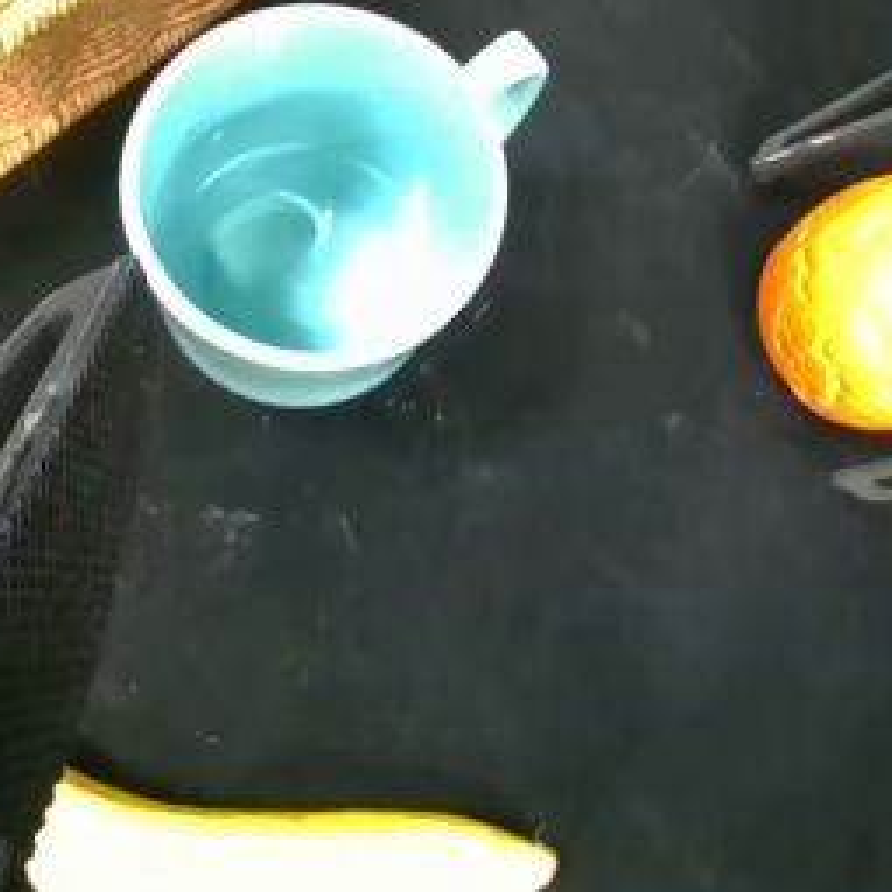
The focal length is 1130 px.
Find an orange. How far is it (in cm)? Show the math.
Position in the image: (872, 281)
Endpoints: (877, 429), (888, 177)
Size in pixels = sqrt((888 - 877)^2 + (429 - 177)^2) = 252 px
Real size ≈ 6.8 cm
Depth = focal length * real size / size in pixels = 1130 * 6.8 / 252 = 30.5 cm
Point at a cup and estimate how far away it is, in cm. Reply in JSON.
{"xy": [313, 152], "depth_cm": 30.1}
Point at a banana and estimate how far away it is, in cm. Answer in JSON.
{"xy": [148, 869], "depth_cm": 25.7}
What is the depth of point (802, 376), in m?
0.31
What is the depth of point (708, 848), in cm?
31.0
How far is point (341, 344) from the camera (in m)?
0.32
